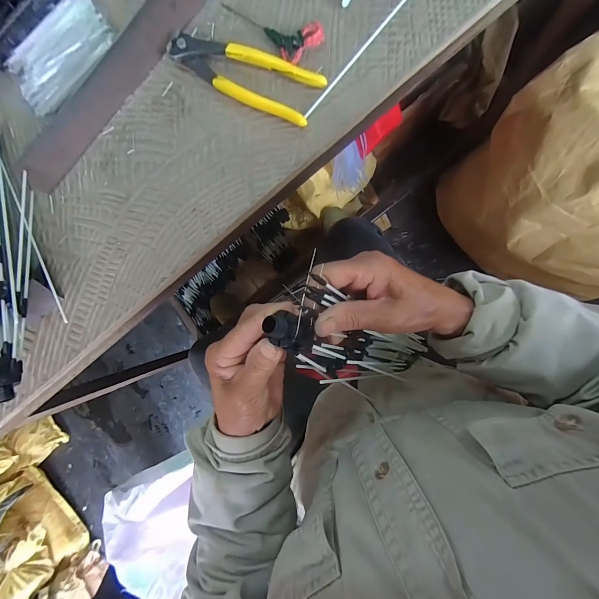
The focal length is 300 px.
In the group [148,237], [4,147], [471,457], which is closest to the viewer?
[471,457]

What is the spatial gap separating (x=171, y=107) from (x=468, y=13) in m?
0.29

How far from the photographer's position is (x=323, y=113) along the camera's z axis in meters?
0.28

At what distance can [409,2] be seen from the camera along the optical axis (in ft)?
0.90

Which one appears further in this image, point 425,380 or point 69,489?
point 69,489

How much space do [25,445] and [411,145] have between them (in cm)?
187.6

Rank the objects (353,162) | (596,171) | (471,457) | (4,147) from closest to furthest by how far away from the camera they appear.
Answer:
(471,457) → (4,147) → (596,171) → (353,162)

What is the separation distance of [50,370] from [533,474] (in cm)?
44.6

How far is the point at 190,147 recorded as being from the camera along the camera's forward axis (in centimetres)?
30.8

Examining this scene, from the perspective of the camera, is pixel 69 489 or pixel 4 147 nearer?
pixel 4 147

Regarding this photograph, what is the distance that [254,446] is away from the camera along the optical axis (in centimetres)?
24.6

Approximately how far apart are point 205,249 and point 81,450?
4.956 feet

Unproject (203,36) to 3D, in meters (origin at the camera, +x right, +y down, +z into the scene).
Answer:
(-0.100, -0.275, 0.309)

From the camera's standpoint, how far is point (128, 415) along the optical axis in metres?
1.23

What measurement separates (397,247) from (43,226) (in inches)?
37.81

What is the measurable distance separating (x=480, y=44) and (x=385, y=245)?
0.73 m

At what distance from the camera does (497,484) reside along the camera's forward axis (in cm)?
16.4

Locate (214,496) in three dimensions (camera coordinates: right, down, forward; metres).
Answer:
(-0.070, 0.163, 0.245)

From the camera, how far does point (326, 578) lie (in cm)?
17.1

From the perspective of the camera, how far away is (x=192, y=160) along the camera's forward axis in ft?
1.01

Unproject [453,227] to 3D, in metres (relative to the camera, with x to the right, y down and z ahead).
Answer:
(0.472, -0.220, 0.907)

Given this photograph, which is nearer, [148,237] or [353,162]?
[148,237]

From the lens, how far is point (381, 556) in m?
0.16
